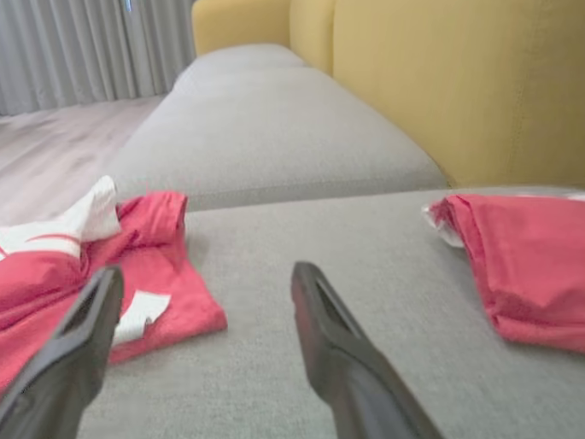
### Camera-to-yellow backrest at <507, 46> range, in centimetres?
55.4

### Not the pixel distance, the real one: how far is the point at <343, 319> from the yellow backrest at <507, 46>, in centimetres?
56.3

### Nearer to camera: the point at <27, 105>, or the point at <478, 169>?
point at <478, 169>

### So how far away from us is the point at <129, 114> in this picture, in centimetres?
282.2

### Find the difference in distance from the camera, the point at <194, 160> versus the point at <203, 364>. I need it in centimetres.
41.5

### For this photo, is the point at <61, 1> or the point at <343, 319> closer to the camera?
point at <343, 319>

